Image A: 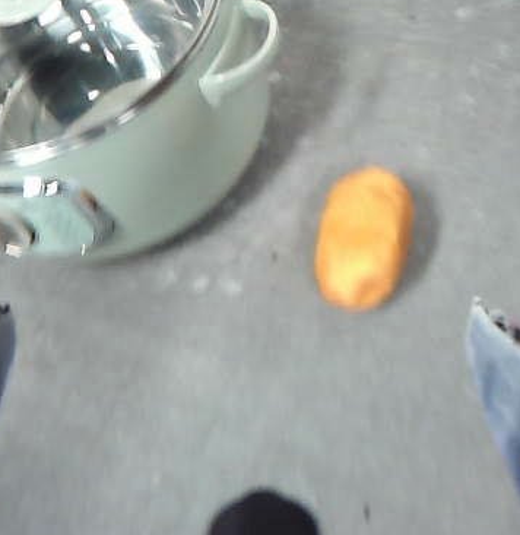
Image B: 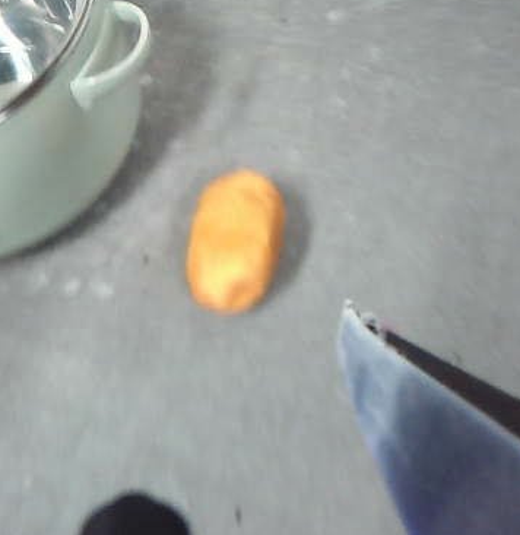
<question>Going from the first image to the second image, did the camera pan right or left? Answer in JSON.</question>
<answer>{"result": "right"}</answer>
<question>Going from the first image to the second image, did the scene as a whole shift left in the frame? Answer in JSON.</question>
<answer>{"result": "yes"}</answer>
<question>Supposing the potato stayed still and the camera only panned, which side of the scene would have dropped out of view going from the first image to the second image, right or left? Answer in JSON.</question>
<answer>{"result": "left"}</answer>
